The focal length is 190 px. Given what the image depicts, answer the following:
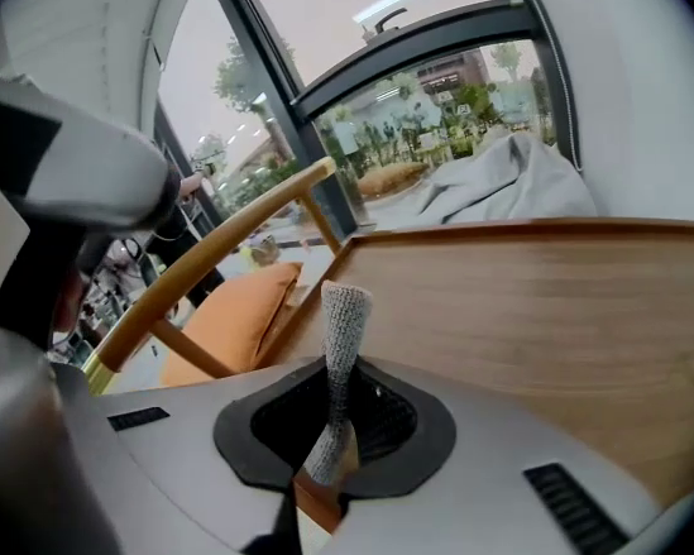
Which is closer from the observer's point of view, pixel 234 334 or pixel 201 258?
pixel 201 258

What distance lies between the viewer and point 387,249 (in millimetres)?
257

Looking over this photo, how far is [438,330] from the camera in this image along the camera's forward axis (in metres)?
0.148

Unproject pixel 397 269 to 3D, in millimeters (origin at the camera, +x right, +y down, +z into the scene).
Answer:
(60, -9, 221)

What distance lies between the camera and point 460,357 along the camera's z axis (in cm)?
12.4

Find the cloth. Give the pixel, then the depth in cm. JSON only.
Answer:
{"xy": [345, 310], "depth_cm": 9.2}

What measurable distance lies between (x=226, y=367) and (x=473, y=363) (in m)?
0.225

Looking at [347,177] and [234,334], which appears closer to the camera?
[234,334]

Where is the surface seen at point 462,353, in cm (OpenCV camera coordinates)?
(8.4, 5.7, 12.5)

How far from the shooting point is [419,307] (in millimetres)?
172

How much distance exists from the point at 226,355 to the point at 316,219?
1.287ft

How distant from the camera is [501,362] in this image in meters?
0.107

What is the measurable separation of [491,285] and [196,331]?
720mm

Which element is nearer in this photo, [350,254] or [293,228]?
[350,254]

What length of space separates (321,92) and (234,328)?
829 millimetres

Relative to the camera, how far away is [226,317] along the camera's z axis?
0.505m

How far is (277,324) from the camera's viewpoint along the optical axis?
1.680 ft

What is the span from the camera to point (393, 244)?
0.849 ft
